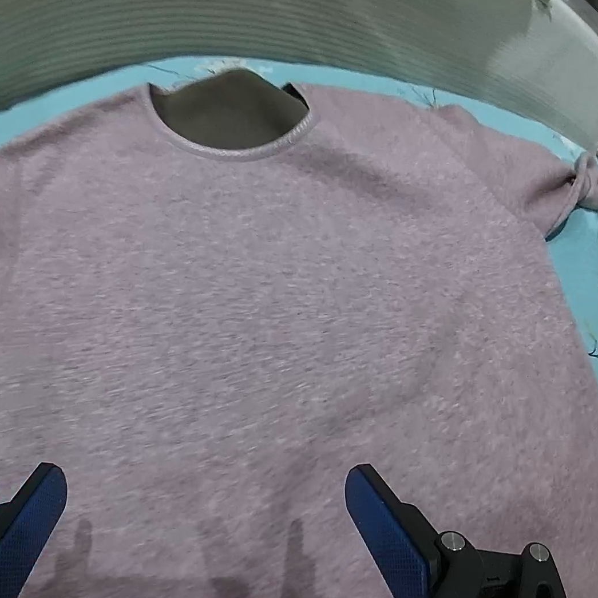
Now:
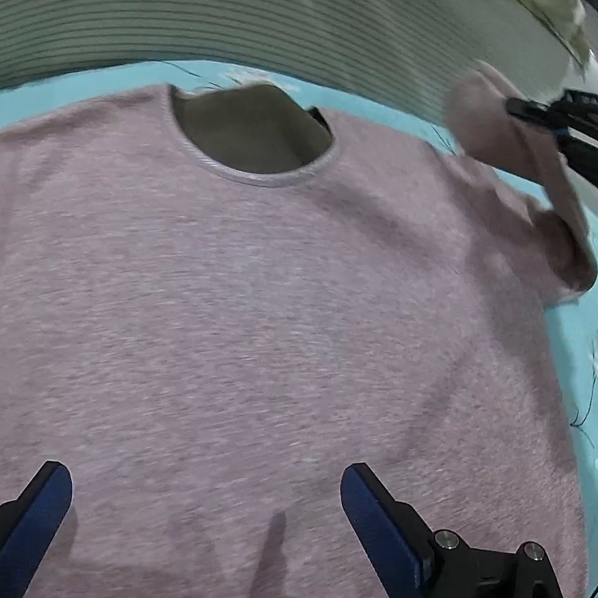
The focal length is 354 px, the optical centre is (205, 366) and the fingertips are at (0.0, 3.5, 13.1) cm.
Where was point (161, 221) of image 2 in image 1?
[156, 204]
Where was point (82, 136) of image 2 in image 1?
[75, 141]
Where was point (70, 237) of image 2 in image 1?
[75, 229]
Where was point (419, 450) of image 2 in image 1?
[431, 386]
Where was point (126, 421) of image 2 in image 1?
[139, 381]
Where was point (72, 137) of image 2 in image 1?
[66, 144]
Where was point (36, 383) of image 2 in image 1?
[54, 358]
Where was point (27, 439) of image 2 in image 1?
[49, 408]
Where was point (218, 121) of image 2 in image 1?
[198, 109]
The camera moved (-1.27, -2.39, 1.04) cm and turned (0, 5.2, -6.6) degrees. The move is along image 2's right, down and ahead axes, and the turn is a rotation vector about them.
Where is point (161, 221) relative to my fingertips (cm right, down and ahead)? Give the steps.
Same point in image 1: (156, 204)
Lens distortion: too large to triangulate
Depth ≈ 20.2 cm
Right of the camera ≈ -2.7 cm
Down from the camera ≈ -8.8 cm
Offset = (right, down, depth) - fingertips = (-2.7, -8.8, 20.2) - (0.0, 3.5, 13.1) = (-2.7, -12.3, 7.1) cm
Between the fingers? no
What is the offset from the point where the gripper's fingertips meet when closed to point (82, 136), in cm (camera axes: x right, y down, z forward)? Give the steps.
Same point in image 1: (75, 141)
Lens distortion: too large to triangulate
Depth ≈ 22.2 cm
Right of the camera ≈ -9.7 cm
Down from the camera ≈ -18.0 cm
Offset = (right, down, depth) - fingertips = (-9.7, -18.0, 22.2) - (0.0, 3.5, 13.1) = (-9.7, -21.5, 9.1) cm
Between the fingers? no
